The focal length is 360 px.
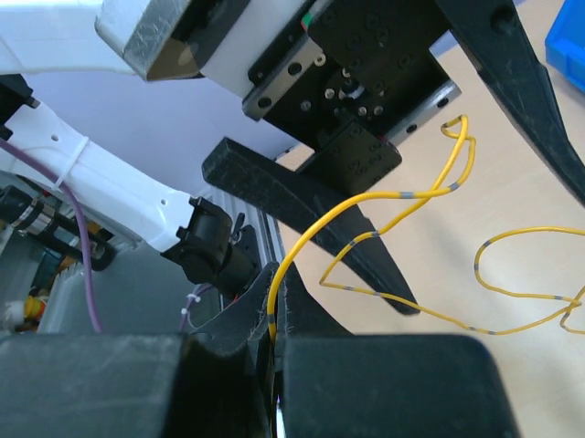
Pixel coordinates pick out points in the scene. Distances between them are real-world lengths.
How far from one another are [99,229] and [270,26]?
720 mm

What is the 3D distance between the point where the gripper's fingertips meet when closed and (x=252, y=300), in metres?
0.051

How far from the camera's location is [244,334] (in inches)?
2.94

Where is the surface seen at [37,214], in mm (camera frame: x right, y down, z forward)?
(-441, -11, 614)

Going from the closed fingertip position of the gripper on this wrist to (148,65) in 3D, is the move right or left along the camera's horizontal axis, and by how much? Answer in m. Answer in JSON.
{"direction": "left", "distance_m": 0.045}

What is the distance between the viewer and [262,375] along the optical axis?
0.153 feet

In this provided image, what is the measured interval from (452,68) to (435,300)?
0.391m

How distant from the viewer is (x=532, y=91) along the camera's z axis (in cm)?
12.4

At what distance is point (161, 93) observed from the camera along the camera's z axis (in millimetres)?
618

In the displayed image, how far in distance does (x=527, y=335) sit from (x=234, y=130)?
22.33 inches

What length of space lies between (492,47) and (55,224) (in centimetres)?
72.4

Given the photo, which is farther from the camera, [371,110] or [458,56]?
[458,56]

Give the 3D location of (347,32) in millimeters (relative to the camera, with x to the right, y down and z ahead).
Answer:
(21, -73, 138)

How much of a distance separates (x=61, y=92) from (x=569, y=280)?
726 mm

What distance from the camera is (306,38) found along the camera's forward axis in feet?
0.461

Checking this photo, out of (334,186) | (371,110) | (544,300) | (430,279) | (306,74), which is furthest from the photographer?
(430,279)

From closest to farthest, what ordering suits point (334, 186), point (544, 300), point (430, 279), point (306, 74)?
point (306, 74)
point (334, 186)
point (544, 300)
point (430, 279)

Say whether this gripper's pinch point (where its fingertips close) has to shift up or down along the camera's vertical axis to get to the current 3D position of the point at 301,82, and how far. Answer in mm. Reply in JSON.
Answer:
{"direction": "up", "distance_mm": 81}

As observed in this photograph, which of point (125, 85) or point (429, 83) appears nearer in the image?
point (429, 83)

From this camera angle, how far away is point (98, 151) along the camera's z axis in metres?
0.375

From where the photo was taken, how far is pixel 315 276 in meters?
0.471

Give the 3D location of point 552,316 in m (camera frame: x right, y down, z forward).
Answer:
(0.225, 0.082, 0.310)

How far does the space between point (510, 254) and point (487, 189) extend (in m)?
0.089

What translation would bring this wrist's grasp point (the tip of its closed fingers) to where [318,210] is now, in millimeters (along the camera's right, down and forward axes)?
(17, -25, 26)

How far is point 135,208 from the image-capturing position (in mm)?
386

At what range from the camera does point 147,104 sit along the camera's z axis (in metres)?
0.626

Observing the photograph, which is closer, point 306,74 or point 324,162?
point 306,74
